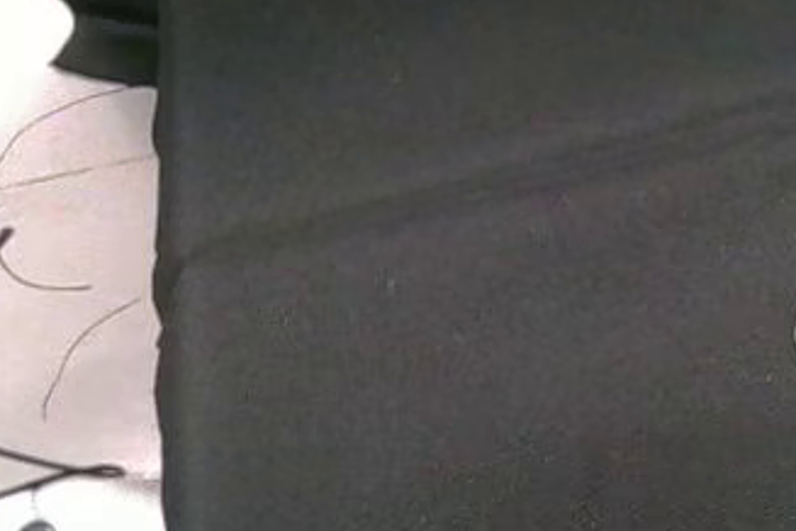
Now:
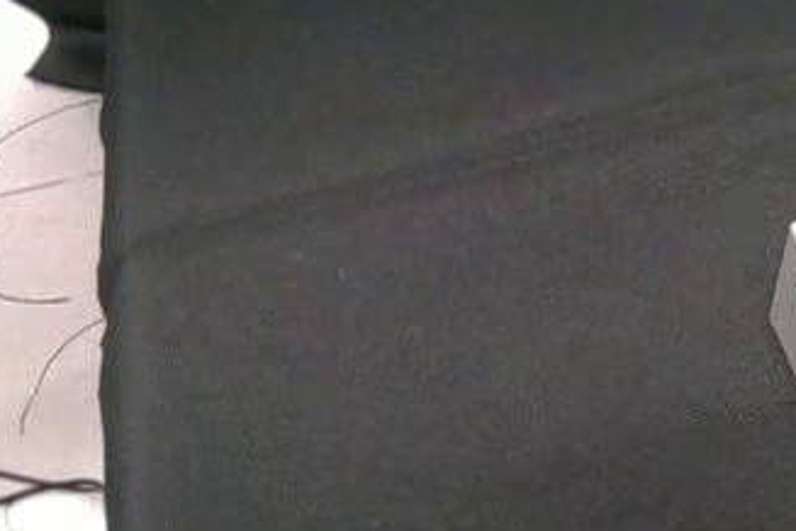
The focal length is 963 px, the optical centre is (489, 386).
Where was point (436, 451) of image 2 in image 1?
[479, 454]
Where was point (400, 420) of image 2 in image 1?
[445, 424]
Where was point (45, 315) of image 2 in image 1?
[67, 302]
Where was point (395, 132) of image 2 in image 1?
[440, 150]
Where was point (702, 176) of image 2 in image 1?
[731, 198]
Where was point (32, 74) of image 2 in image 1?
[57, 63]
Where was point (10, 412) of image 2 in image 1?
[34, 399]
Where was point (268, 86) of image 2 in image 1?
[319, 103]
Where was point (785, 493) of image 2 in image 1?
out of view
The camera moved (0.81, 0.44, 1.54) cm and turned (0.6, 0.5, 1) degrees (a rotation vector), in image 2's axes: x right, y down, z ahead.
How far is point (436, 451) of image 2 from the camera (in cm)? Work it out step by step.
In image 1: (479, 454)
Lens distortion: small
With the camera's turn undone = (479, 454) rotated by (-0.6, -0.5, -1) degrees = (472, 464)
Shift in x = 472 - 436 = 36 px
Pixels from centre = 472 - 489 = -17 px
Depth = (focal length * move right - pixels from centre * move ahead) / shift = (963 * 0.81 - (-17) * 1.54) / 36 = (780.03 - (-26.18)) / 36 = 806.21 / 36 = 22.4 cm
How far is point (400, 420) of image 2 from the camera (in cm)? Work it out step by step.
In image 1: (445, 424)
Lens distortion: small
With the camera's turn undone = (445, 424) rotated by (-0.6, -0.5, -1) degrees = (437, 435)
Shift in x = 437 - 400 = 37 px
Pixels from centre = 437 - 489 = -52 px
Depth = (focal length * move right - pixels from centre * move ahead) / shift = (963 * 0.81 - (-52) * 1.54) / 37 = (780.03 - (-80.08)) / 37 = 860.11 / 37 = 23.2 cm
